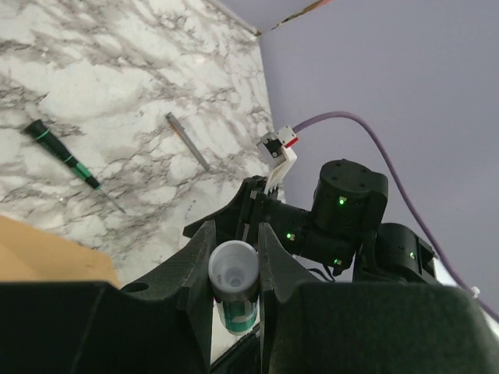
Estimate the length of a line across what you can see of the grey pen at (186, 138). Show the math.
Physical size ≈ 12.8 cm
Opposite edges: (167, 114), (209, 169)
Apparent size = sqrt((209 - 167)^2 + (169 - 114)^2) = 69 px
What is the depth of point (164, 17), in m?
0.537
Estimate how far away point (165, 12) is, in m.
0.544
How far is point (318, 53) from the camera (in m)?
0.813
